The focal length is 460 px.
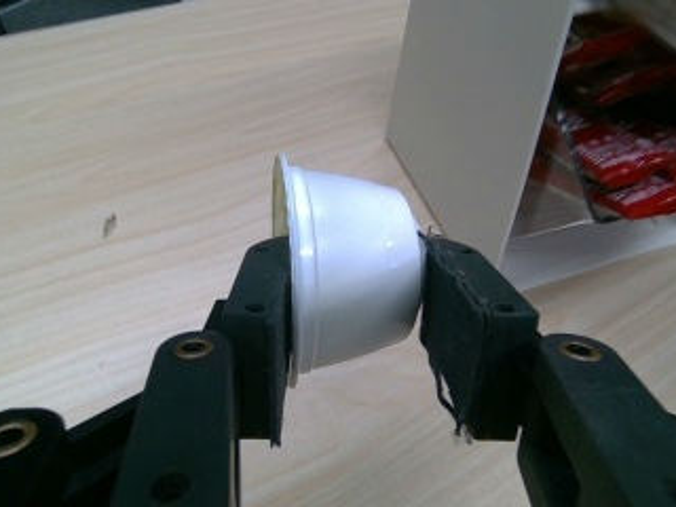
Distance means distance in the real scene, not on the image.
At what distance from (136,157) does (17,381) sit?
14.0 cm

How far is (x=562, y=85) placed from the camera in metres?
0.18

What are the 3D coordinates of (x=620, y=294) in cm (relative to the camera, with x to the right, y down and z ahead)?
(14.3, 2.1, 23.6)

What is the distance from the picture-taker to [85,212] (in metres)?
0.25

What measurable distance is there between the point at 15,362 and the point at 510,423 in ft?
0.68

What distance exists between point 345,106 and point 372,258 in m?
0.24

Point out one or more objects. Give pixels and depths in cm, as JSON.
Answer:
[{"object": "small white cup", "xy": [349, 271], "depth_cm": 9.3}]

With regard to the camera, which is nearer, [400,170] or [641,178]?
[641,178]

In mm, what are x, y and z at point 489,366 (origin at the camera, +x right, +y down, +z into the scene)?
(25, 19, 76)

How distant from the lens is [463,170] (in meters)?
0.22

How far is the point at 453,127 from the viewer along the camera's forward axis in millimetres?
218

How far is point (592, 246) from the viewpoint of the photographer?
25.1 centimetres

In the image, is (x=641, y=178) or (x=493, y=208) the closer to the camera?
(x=641, y=178)

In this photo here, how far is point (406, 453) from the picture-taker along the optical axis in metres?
0.18

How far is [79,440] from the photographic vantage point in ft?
0.20

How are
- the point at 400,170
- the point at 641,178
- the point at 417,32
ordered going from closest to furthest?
the point at 641,178
the point at 417,32
the point at 400,170

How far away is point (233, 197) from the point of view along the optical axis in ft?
0.85

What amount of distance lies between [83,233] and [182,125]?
3.77 inches
